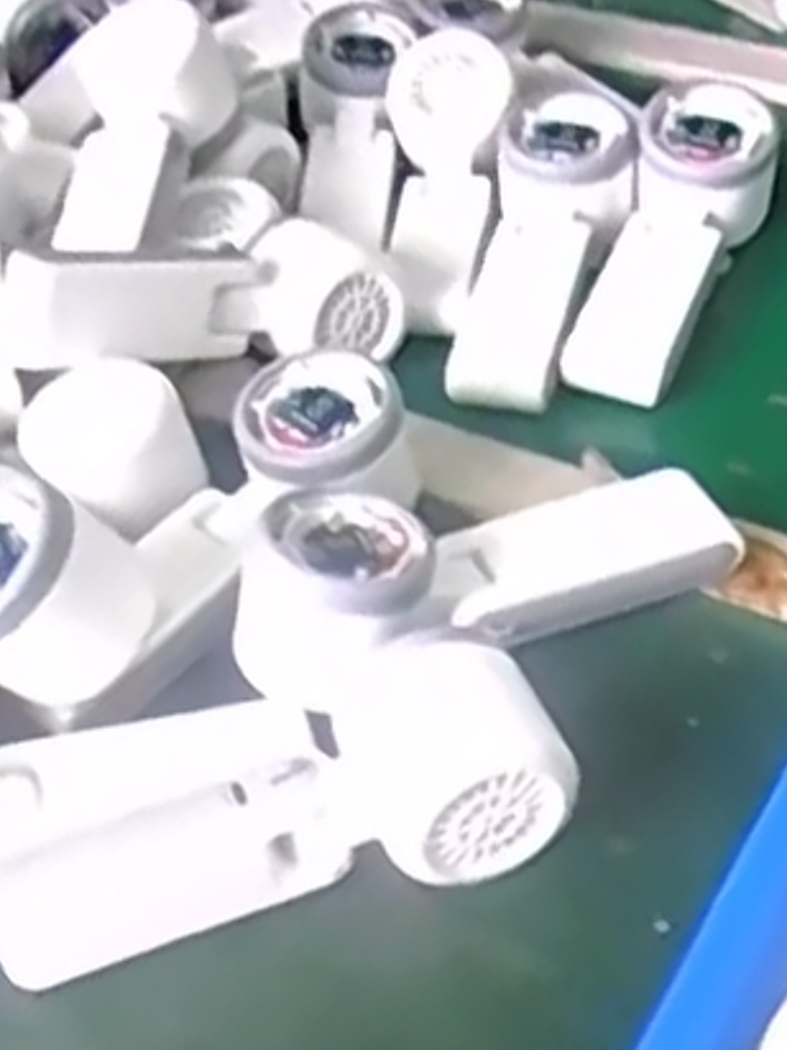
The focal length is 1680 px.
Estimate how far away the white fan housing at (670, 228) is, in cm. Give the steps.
Edge pixels: (729, 82), (621, 401)
Physical size ≈ 13.7 cm
Size in the image = √((729 − 621)² + (401 − 82)²) = 337 px
Distance = focal length × physical size ÷ size in the image = 1680 × 13.7 ÷ 337 = 68.3 cm
